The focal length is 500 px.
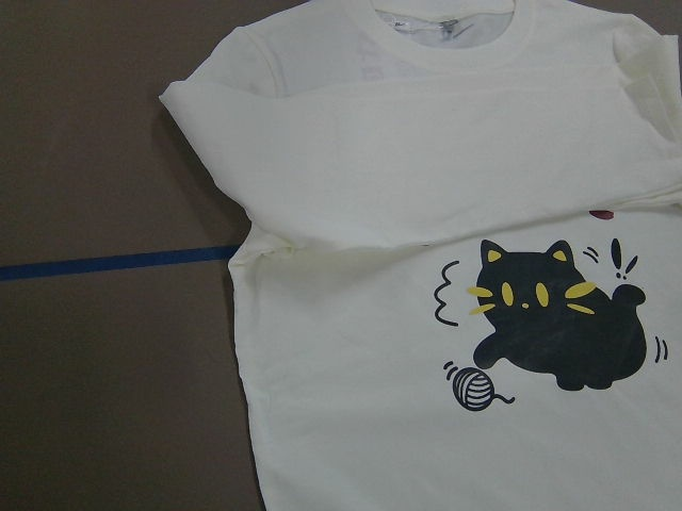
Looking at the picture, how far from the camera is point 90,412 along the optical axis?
0.310m

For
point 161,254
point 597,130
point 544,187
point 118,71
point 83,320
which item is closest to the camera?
point 83,320

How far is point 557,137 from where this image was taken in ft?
1.503

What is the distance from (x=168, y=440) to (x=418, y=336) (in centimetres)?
18.2

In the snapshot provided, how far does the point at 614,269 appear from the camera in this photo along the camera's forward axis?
0.420 m

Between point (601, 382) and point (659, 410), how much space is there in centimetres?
5.1

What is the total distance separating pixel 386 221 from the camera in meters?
0.384

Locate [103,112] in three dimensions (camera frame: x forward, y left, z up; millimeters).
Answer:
(378, 182, 112)

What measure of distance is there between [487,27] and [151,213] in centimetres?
36.5

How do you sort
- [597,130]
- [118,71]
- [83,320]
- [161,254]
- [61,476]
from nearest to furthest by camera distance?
[61,476] → [83,320] → [161,254] → [118,71] → [597,130]

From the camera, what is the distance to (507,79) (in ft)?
1.541

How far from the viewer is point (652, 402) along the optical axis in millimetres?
386

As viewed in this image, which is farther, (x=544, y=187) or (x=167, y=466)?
(x=544, y=187)

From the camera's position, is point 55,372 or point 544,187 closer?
point 55,372

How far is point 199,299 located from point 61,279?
9.1cm

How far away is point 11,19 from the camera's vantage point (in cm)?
39.0

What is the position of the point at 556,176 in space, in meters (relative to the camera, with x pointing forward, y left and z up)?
(0.438, -0.190, 0.073)

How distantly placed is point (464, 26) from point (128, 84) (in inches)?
12.37

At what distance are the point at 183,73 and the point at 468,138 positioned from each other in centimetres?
24.6

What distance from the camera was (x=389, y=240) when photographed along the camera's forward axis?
1.240ft

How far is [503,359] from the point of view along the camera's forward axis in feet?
1.222

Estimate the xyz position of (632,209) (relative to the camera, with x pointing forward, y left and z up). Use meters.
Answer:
(0.447, -0.262, 0.045)

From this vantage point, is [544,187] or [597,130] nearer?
[544,187]
